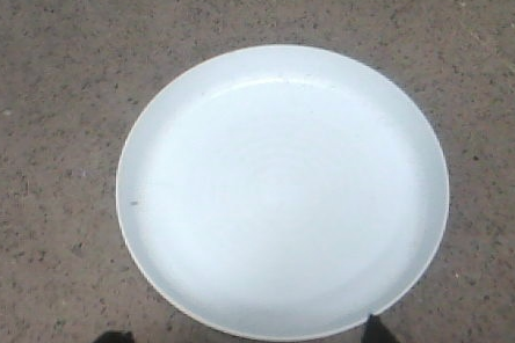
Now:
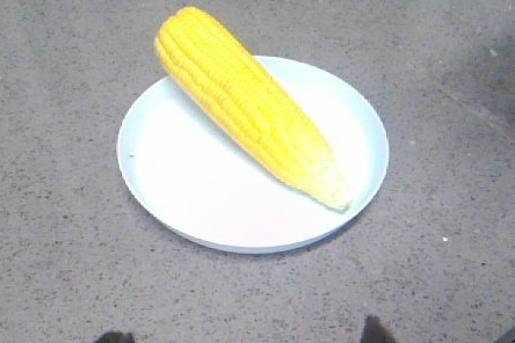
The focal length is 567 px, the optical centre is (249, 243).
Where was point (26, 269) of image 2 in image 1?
out of view
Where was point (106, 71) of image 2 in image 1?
[92, 64]
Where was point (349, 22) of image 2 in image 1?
out of view
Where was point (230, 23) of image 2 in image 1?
out of view
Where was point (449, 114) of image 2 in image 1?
out of view
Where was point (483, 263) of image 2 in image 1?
out of view
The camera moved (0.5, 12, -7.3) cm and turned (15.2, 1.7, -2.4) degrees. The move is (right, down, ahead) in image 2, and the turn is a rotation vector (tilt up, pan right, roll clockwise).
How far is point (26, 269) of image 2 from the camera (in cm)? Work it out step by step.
Same point in image 1: out of view, so can't triangulate
Depth by eye ≈ 34.8 cm
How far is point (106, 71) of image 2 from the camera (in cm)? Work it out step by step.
Same point in image 1: (92, 64)
Lens distortion: small
With the camera's turn undone = (92, 64) rotated by (-15.2, -1.7, 2.4) degrees = (86, 213)
Parallax in y = 213 - 71 = 142 px
Pixels from centre = 213 - 243 = -30 px
Depth = (focal length * move down - pixels from centre * move ahead) / parallax = (567 * 12 - (-30) * (-7.3)) / 142 = (6804 - 219) / 142 = 6585 / 142 = 46.4 cm
